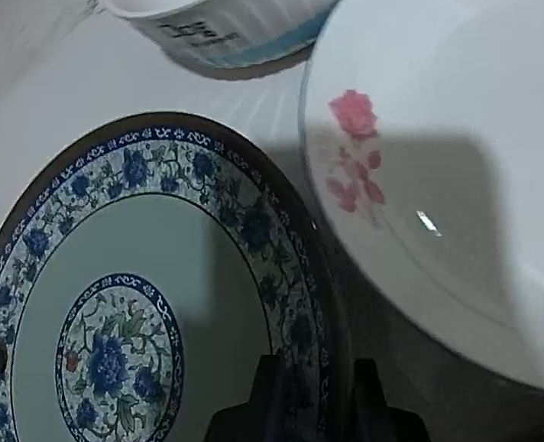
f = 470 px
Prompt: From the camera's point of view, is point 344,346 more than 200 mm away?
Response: No.

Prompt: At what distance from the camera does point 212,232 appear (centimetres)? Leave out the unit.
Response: 16.1

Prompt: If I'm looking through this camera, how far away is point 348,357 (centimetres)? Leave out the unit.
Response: 11.2

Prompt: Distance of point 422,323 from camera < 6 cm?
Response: No.

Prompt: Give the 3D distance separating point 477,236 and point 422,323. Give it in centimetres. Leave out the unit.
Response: 4.4

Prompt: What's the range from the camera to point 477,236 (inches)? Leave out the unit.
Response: 5.1

